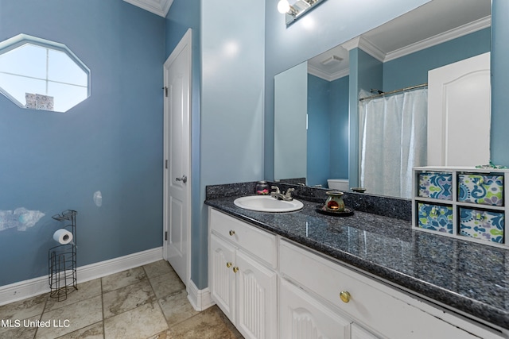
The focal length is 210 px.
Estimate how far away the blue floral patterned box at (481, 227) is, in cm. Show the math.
Edge pixels: (458, 222), (504, 227)
Physical size ~ 16.3 cm
Size in pixels = sqrt((504 - 458)**2 + (227 - 222)**2) = 46 px
Depth = focal length * physical size / size in pixels = 210 * 16.3 / 46 = 74.4 cm
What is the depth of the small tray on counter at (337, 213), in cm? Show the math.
Edge pixels: (315, 210), (354, 213)
Physical size ~ 21.0 cm
Size in pixels = sqrt((354 - 315)**2 + (213 - 210)**2) = 39 px
Depth = focal length * physical size / size in pixels = 210 * 21.0 / 39 = 113.1 cm
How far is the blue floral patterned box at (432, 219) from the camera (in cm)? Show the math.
Edge pixels: (416, 217), (452, 217)
Physical size ~ 14.7 cm
Size in pixels = 452 - 416 = 36 px
Depth = focal length * physical size / size in pixels = 210 * 14.7 / 36 = 85.8 cm
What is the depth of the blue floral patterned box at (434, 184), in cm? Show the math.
Edge pixels: (416, 186), (452, 186)
Physical size ~ 14.6 cm
Size in pixels = 452 - 416 = 36 px
Depth = focal length * physical size / size in pixels = 210 * 14.6 / 36 = 85.2 cm
